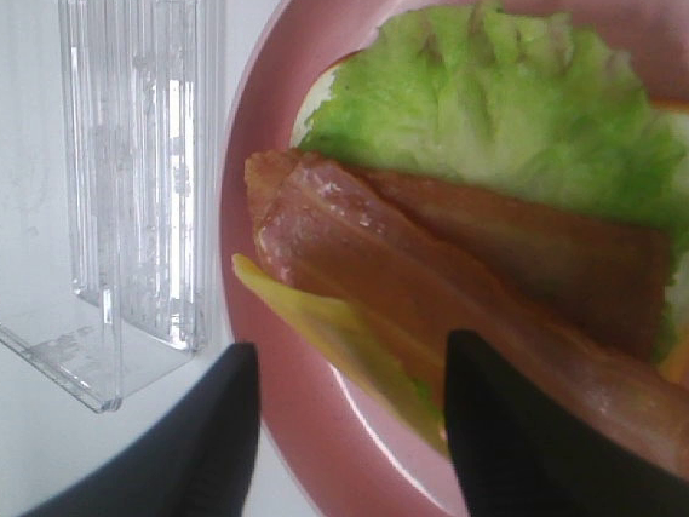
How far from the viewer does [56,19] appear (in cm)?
31.6

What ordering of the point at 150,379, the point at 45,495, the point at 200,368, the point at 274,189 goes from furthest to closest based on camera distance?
the point at 150,379, the point at 274,189, the point at 200,368, the point at 45,495

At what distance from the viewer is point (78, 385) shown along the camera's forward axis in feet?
0.89

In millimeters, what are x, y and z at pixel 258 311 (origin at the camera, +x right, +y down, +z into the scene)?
(-32, 19, 223)

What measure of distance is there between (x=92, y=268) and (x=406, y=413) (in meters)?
0.23

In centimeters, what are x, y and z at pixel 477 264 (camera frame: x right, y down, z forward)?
(3.3, 0.1, 15.2)

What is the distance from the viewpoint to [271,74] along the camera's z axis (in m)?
0.19

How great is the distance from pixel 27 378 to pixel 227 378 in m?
0.38

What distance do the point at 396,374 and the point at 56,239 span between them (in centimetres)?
26.2

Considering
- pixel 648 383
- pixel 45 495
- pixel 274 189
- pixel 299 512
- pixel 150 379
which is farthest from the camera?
pixel 150 379

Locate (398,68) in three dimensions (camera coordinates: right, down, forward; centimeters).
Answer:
(1.5, -5.2, 16.3)

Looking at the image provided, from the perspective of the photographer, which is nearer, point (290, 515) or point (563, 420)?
point (563, 420)

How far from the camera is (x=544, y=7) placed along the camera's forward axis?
0.510ft

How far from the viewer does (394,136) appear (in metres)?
0.17

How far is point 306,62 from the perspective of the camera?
192mm

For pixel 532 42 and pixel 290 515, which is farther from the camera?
pixel 290 515

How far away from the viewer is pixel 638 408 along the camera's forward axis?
135 mm

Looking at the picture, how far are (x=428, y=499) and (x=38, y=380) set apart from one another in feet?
1.02

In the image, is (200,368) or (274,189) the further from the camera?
(274,189)

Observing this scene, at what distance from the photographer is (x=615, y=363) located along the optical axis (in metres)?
0.14

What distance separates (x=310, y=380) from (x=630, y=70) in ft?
0.49

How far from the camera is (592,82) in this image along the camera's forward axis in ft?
0.43
